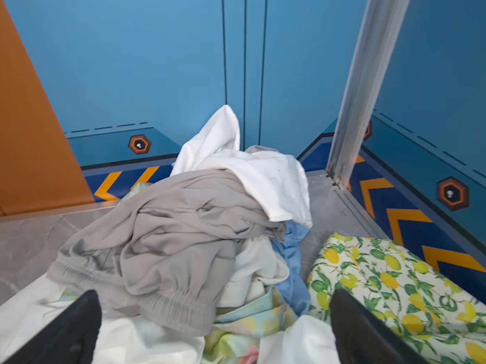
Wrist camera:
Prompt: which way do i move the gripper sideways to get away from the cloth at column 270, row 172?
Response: left

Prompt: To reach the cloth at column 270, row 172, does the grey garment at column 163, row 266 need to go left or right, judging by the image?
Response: right

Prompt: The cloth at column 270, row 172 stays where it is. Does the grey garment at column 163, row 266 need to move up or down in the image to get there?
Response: up

